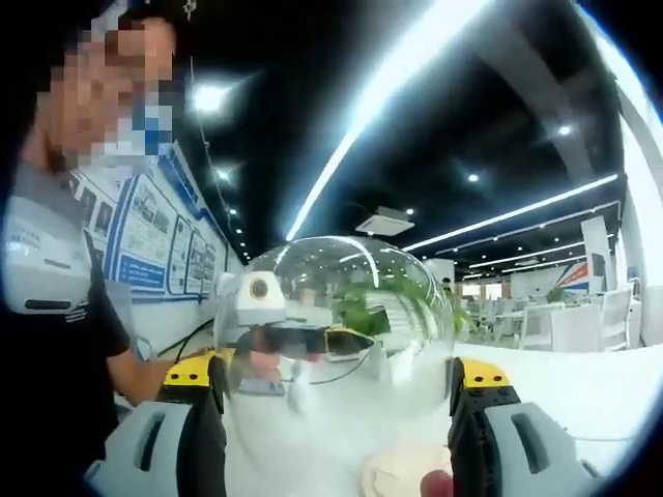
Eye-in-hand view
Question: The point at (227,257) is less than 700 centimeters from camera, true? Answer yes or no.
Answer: Yes.

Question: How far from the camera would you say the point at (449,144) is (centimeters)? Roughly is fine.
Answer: 219 centimeters.

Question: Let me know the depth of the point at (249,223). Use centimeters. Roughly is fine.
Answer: 474 centimeters.

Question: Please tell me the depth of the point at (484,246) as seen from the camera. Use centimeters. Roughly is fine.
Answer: 455 centimeters.

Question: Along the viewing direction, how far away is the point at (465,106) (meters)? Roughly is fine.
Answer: 1.60 meters.

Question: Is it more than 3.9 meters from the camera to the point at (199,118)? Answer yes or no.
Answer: No.

